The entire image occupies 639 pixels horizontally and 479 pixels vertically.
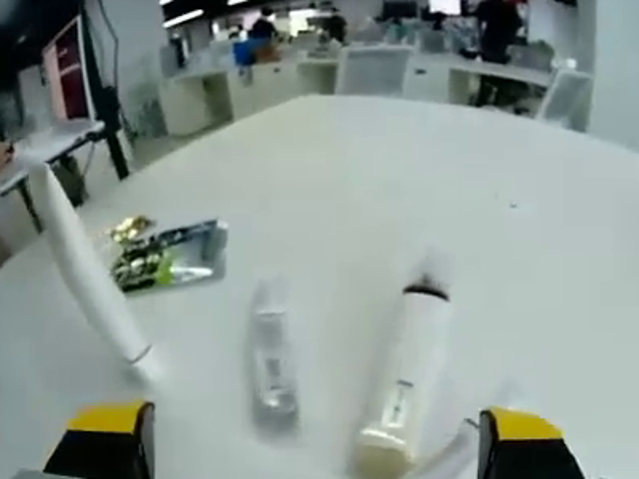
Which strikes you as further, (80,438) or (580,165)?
(580,165)

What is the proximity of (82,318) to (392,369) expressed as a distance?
31.8 cm

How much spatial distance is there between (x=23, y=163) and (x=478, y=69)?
2.420 m

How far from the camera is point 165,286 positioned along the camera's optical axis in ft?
1.075

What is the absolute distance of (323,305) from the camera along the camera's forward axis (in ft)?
0.950

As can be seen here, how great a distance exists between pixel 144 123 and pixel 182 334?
4486 millimetres

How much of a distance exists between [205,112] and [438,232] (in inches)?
147.77

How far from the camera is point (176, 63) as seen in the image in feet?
11.967

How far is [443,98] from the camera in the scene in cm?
204.5

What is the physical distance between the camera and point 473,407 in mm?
193

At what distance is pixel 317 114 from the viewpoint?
85.6 cm

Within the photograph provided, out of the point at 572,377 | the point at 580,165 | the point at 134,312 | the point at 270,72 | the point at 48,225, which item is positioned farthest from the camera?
the point at 270,72

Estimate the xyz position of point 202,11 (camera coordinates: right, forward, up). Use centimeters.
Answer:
(-183.7, 432.7, 372.9)

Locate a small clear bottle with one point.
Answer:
(272, 369)

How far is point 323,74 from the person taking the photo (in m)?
2.363

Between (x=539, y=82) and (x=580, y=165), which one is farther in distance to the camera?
(x=539, y=82)

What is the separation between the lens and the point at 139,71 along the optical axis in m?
3.551

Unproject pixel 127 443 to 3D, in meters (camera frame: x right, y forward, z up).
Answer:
(-0.052, 0.069, -0.056)
